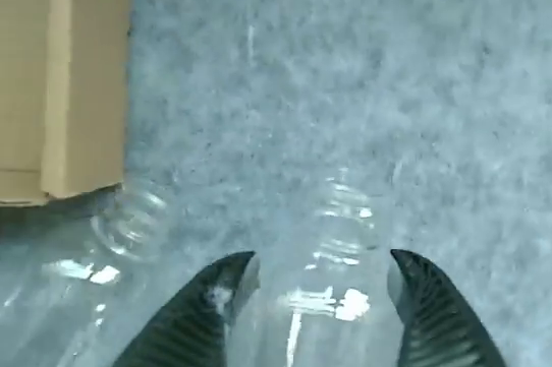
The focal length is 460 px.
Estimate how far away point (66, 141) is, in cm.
11.6
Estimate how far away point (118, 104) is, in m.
0.146
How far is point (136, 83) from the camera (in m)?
0.156
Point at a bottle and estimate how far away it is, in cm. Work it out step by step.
Pixel: (89, 269)
Edges: (28, 255), (108, 318)
Span in pixels = sqrt((108 - 28)^2 + (318 - 255)^2) = 102 px
Physical span: about 3.5 cm
Distance = focal length * physical span / span in pixels = 460 * 3.5 / 102 = 15.8 cm
